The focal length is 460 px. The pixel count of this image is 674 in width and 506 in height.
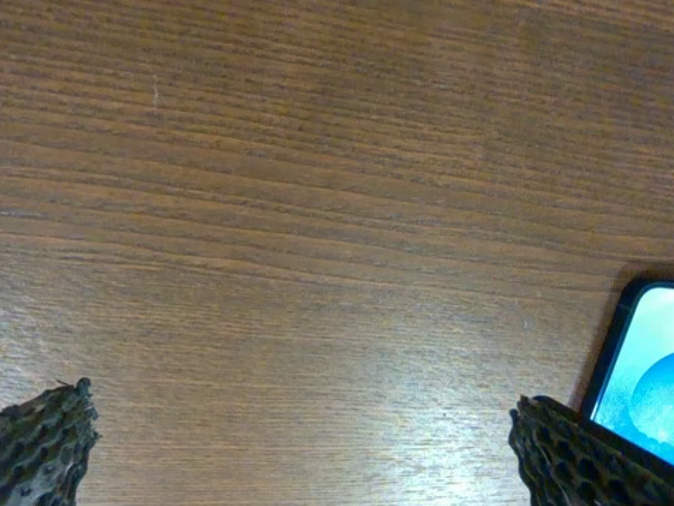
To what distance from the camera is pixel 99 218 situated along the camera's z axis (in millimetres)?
155

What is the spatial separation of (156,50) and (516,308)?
0.558 feet

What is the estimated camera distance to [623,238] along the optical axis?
199mm

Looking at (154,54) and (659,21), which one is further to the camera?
(659,21)

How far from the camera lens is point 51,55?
0.457ft

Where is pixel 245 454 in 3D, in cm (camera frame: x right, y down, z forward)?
(-3.9, 8.6, 19.2)

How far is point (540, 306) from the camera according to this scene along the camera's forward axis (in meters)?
0.200

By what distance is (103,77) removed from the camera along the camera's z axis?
144mm

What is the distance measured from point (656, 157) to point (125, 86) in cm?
20.4

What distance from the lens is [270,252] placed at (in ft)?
0.561

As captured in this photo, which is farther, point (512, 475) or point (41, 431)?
point (512, 475)

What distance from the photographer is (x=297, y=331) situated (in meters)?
0.182

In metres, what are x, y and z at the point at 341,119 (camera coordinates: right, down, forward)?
(0.001, -0.047, 0.163)

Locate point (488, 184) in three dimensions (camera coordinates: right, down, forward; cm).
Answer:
(5.8, -2.6, 18.0)

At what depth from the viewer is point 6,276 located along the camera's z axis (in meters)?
0.154

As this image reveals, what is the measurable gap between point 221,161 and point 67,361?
0.313 feet

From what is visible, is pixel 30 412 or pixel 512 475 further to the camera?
pixel 512 475

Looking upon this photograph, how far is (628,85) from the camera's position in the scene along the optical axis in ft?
0.590

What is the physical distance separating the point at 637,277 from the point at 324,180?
14.6 cm

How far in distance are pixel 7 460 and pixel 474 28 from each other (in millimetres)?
176

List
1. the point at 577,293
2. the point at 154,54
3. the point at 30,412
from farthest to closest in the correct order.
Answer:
1. the point at 577,293
2. the point at 154,54
3. the point at 30,412

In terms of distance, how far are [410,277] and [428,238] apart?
0.017 metres

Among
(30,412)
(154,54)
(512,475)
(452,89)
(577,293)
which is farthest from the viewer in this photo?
(512,475)
